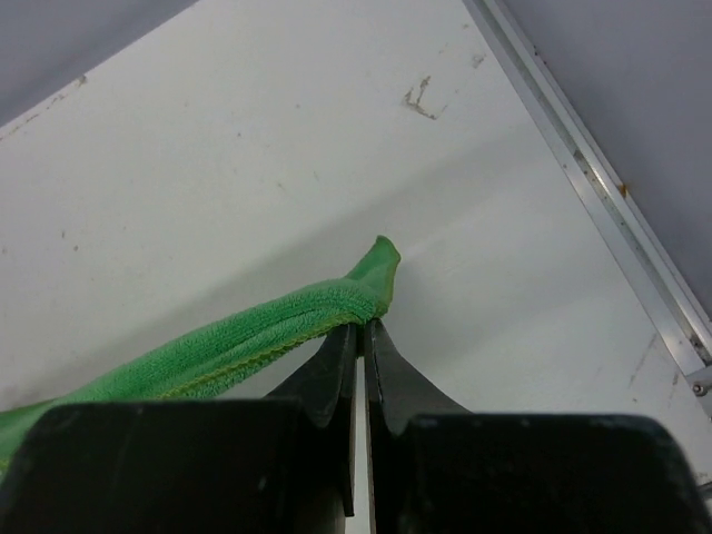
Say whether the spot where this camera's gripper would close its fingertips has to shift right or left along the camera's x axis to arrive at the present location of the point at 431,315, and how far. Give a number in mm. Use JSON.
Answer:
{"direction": "right", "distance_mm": 67}

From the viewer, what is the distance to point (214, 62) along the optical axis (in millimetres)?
518

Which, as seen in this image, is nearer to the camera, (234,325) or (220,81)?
(234,325)

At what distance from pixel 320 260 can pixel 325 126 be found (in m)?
0.149

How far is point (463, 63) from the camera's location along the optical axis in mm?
457

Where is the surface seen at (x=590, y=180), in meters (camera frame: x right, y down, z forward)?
(0.229, -0.095, 0.442)

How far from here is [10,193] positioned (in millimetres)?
560

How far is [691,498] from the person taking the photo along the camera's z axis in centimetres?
3.0

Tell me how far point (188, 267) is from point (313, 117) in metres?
0.220

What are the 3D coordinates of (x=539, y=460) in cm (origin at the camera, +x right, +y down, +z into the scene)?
(1.3, 1.3, 3.1)

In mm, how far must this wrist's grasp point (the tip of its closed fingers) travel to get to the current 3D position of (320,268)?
321

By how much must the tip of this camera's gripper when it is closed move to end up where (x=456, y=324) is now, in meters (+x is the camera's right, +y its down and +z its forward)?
(0.092, 0.032, 0.283)

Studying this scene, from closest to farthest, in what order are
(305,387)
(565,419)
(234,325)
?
(565,419) → (305,387) → (234,325)

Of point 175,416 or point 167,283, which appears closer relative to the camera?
point 175,416

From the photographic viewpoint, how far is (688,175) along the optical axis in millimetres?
357

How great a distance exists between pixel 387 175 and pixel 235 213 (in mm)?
176

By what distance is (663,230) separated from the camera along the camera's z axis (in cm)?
42.3

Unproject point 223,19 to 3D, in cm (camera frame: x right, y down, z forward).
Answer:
(-17.1, -30.7, 52.2)

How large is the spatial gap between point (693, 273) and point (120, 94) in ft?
2.189

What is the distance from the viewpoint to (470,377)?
42.5cm

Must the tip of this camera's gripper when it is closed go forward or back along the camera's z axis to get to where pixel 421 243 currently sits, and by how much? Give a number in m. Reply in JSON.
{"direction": "forward", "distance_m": 0.298}

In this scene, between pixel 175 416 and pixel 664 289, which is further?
pixel 664 289

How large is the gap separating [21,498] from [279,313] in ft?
0.397

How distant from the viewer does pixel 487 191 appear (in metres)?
0.439

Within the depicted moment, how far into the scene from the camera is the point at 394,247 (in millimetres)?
450

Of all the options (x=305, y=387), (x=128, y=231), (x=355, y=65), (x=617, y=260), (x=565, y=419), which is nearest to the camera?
(x=565, y=419)

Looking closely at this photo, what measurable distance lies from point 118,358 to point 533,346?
0.456m
